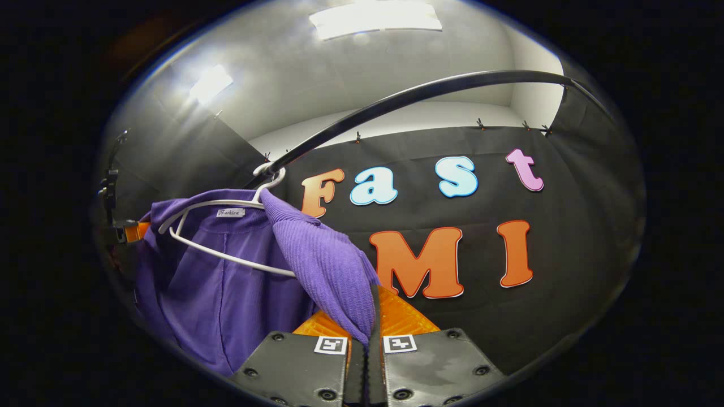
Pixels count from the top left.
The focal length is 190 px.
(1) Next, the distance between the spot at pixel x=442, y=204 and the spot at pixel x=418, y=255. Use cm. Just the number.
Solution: 27.2
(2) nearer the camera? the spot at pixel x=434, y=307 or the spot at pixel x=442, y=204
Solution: spot at pixel x=434, y=307
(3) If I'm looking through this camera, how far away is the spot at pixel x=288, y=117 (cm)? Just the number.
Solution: 201.8
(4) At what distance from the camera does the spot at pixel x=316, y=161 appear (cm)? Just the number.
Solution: 117.9
